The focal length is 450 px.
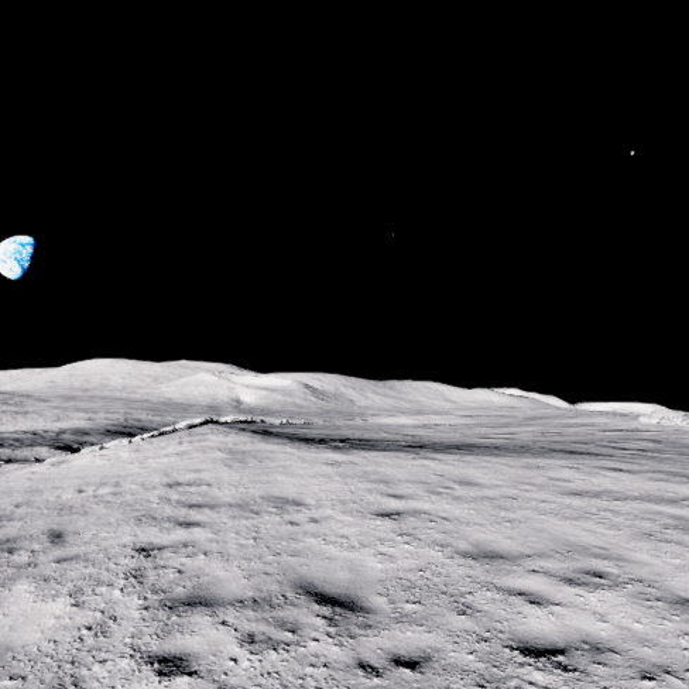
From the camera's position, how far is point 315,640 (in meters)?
4.52

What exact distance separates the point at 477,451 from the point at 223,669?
1181 centimetres

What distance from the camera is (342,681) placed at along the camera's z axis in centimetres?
390

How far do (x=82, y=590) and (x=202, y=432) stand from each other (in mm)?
12143

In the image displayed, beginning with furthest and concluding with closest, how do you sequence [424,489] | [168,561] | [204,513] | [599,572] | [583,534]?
[424,489] → [204,513] → [583,534] → [168,561] → [599,572]

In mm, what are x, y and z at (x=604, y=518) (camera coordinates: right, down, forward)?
(4719, 3231, 8066)

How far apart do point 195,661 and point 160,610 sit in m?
1.25

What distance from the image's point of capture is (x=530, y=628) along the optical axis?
185 inches

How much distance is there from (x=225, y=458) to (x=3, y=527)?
5550 millimetres

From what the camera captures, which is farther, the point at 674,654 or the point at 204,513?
the point at 204,513

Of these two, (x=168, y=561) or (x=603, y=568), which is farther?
(x=168, y=561)

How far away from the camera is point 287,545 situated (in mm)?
7062

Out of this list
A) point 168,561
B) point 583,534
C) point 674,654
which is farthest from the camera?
point 583,534

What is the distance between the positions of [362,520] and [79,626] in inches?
180

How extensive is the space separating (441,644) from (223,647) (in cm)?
222

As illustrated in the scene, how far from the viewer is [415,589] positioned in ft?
18.4

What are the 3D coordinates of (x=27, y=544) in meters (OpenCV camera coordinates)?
(-5.65, 3.62, 7.75)

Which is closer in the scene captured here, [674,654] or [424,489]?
[674,654]

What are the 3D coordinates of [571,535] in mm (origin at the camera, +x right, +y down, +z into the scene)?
(3711, 3199, 7268)

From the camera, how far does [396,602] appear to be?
208 inches

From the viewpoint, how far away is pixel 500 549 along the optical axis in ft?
22.0

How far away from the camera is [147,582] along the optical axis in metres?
5.93

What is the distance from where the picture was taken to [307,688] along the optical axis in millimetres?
3812
